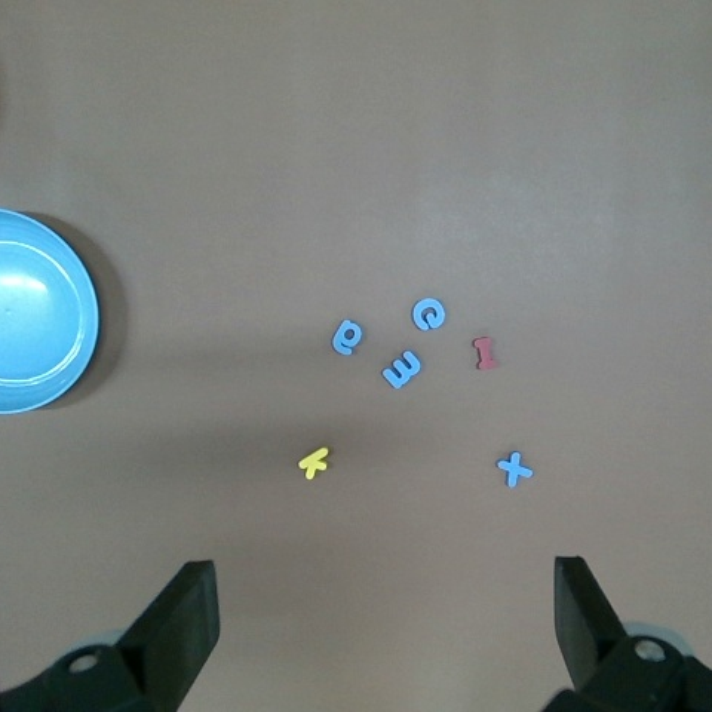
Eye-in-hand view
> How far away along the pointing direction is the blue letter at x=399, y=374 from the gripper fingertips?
Approx. 0.423 metres
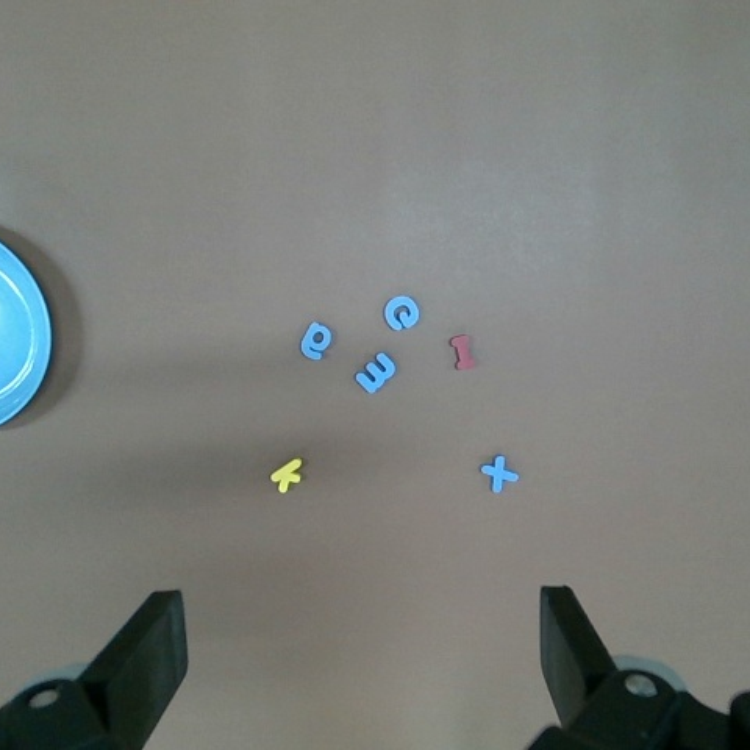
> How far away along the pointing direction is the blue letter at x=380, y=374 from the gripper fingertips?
Approx. 0.419 metres
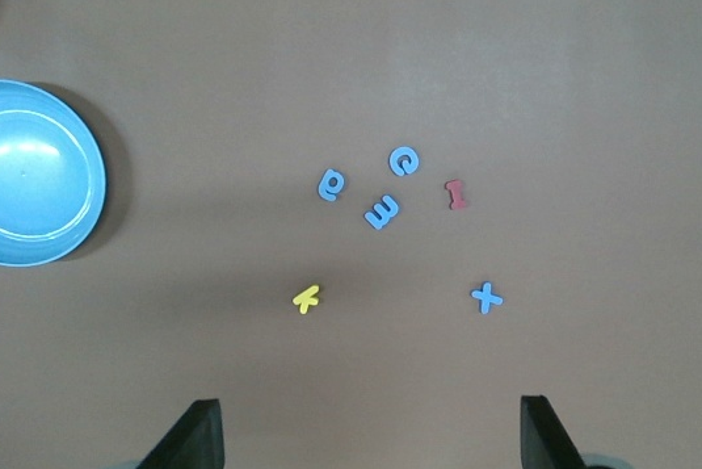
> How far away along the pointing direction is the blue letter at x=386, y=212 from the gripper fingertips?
Approx. 0.413 metres
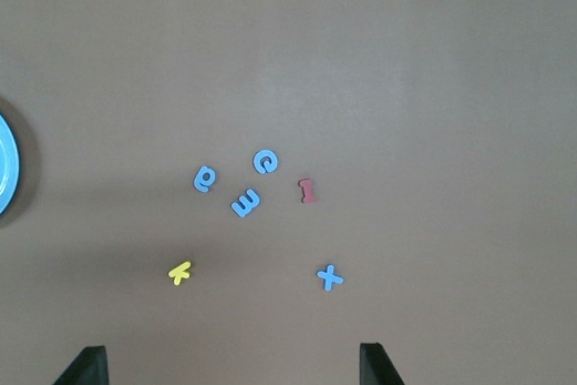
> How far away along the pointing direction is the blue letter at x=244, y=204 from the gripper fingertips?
Approx. 0.423 metres
